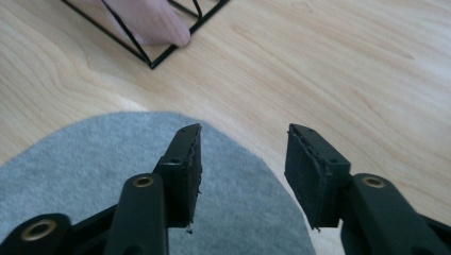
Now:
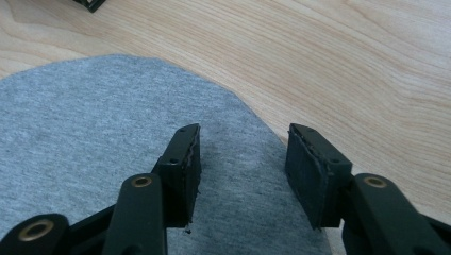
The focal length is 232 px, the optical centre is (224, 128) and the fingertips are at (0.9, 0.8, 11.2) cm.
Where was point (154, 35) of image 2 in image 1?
[202, 98]
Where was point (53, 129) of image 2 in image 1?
[118, 169]
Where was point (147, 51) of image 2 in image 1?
[195, 112]
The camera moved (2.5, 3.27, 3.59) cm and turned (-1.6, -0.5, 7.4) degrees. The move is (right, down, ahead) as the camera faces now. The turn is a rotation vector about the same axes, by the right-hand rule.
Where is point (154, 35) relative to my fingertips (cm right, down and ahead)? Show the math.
Match in image 1: (202, 98)
Lens distortion: small
Corrected for the turn = (202, 98) rotated by (1.6, 0.5, -7.4) degrees = (200, 94)
Parallax in y = 94 - 35 = 59 px
Pixels from centre = 94 - 128 = -34 px
Depth = (focal length * move down - pixels from centre * move ahead) / parallax = (232 * 3.27 - (-34) * 3.59) / 59 = (758.64 - (-122.06)) / 59 = 880.7 / 59 = 14.9 cm
Right of the camera = (x - centre x) * depth / focal length = (154 - 224) * 14.9 / 232 = -4.5 cm
Down from the camera = (y - centre y) * depth / focal length = (35 - 128) * 14.9 / 232 = -6.0 cm
Offset = (right, down, depth) - fingertips = (-4.5, -6.0, 14.9) - (0.9, 0.8, 11.2) = (-5.4, -6.8, 3.7) cm
Between the fingers? no
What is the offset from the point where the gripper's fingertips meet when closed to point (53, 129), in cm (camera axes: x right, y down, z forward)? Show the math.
Match in image 1: (118, 169)
Lens distortion: small
Corrected for the turn = (118, 169) rotated by (1.6, 0.5, -7.4) degrees = (127, 175)
Parallax in x = 127 - 53 = 74 px
Pixels from centre = 127 - 224 = -97 px
Depth = (focal length * move right - pixels from centre * move ahead) / parallax = (232 * 2.5 - (-97) * 3.59) / 74 = (580 - (-348.23)) / 74 = 928.23 / 74 = 12.5 cm
Right of the camera = (x - centre x) * depth / focal length = (53 - 224) * 12.5 / 232 = -9.2 cm
Down from the camera = (y - centre y) * depth / focal length = (129 - 128) * 12.5 / 232 = 0.1 cm
Offset = (right, down, depth) - fingertips = (-9.2, 0.1, 12.5) - (0.9, 0.8, 11.2) = (-10.1, -0.7, 1.3) cm
Between the fingers? no
